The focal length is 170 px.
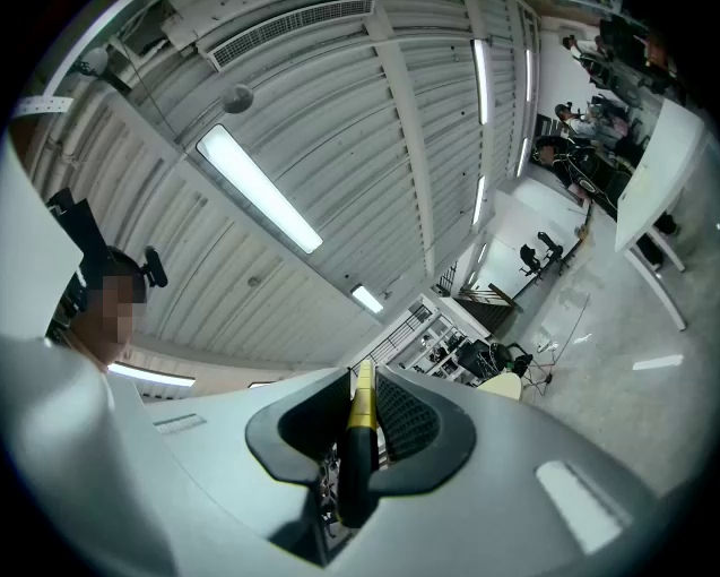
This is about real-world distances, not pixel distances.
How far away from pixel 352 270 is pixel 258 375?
2844 millimetres

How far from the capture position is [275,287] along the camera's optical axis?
2.016 metres

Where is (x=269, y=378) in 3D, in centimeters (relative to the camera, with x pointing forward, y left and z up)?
(332.7, 202.4, -201.4)

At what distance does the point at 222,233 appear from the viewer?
4.159 feet

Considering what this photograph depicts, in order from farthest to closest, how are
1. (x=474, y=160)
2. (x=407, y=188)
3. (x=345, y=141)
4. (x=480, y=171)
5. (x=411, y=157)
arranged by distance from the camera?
(x=480, y=171) → (x=474, y=160) → (x=407, y=188) → (x=411, y=157) → (x=345, y=141)

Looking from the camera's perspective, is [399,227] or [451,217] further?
[451,217]

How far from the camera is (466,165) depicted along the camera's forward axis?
8.189ft

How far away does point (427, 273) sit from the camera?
446.3 centimetres

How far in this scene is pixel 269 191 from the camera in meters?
0.995

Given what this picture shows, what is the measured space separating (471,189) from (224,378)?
21.023 ft

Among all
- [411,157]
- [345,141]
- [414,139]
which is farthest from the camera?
[411,157]

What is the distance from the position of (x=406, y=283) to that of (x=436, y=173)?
256.2 cm

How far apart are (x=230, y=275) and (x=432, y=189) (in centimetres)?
311.3

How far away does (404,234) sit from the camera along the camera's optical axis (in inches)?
111.55

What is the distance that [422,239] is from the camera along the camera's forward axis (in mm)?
3276

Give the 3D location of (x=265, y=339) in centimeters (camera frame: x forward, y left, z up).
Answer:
(252.4, 154.5, -84.0)

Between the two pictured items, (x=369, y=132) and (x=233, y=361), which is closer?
(x=369, y=132)

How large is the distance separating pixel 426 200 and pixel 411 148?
32.05 inches

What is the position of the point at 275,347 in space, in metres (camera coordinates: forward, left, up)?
(2.824, 1.531, -1.074)

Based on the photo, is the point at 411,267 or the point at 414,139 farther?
the point at 411,267

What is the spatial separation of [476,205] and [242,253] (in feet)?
13.220

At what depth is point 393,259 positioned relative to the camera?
10.393 feet

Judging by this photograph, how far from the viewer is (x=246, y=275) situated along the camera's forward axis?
1.678 m
